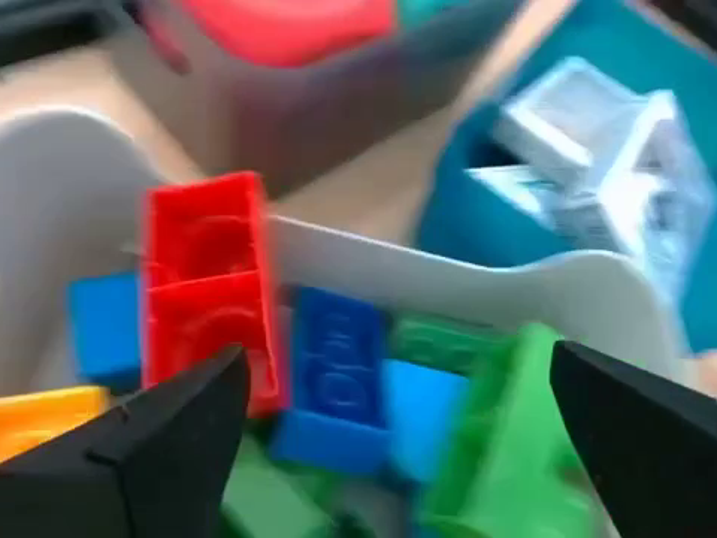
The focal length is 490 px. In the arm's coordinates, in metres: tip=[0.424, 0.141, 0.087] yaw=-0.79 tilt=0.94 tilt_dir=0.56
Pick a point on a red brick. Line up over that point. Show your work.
Red brick: pixel (208, 284)
Going straight down, the gripper lands at: (350, 408)
Offset right in the image: about -0.045 m
Offset up in the image: about 0.023 m
Image right, in the arm's axes = (cos(yaw), sin(yaw)) = (cos(-0.79), sin(-0.79)) = (0.704, -0.710)
Image up, in the arm's axes = (-sin(yaw), cos(yaw)) = (0.710, 0.704)
Move = offset right * image right + offset up * image up = -0.045 * (0.704, -0.710) + 0.023 * (0.710, 0.704) = (-0.015, 0.048) m
Goal = tip + move = (0.424, 0.141) + (-0.015, 0.048) = (0.409, 0.189) m
Distance to move = sqrt((-0.015)^2 + 0.048^2) = 0.050 m
Lined up before moving (within 0.02 m)? 0.050 >= 0.02, so no
